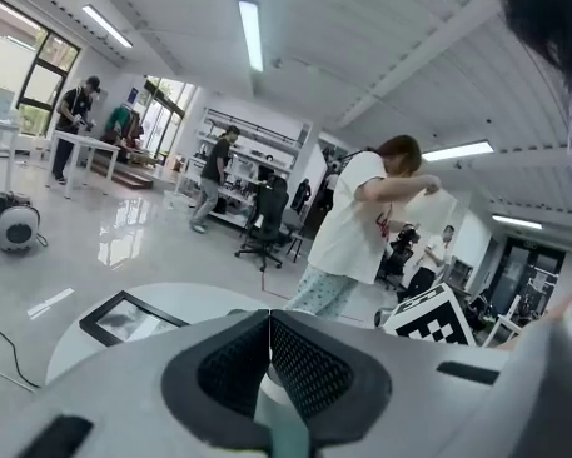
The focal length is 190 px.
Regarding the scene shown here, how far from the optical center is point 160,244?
6.019 feet

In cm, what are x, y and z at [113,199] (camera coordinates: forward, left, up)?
(219.0, 260.0, 42.4)

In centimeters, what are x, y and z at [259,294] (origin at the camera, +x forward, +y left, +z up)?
(179.2, 25.0, -64.5)

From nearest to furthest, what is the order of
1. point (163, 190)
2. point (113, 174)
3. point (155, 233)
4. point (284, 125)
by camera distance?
1. point (155, 233)
2. point (113, 174)
3. point (163, 190)
4. point (284, 125)

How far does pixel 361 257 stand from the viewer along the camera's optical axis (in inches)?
37.17

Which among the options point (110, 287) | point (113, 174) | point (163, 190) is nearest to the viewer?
point (110, 287)

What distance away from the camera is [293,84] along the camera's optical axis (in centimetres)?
279.0

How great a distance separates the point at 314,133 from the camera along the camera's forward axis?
3.665 meters

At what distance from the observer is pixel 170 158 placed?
454.9 cm

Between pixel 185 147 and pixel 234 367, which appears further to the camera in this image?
pixel 185 147

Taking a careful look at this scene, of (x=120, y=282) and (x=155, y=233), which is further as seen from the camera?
(x=155, y=233)

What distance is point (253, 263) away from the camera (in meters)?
2.417

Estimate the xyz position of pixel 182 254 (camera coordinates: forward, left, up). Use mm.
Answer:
(1865, 1115, -288)

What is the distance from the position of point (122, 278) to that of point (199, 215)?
62.48 inches

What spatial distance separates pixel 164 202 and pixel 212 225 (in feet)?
3.102

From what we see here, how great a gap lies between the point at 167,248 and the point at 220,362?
2.163 m

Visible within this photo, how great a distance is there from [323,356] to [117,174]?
4.854m

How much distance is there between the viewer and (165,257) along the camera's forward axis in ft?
5.501

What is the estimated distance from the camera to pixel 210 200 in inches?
102.10

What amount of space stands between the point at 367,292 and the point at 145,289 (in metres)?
3.605

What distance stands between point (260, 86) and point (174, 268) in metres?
3.635

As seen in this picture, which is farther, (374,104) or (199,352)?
(374,104)

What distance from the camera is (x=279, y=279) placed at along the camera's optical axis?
7.452 ft
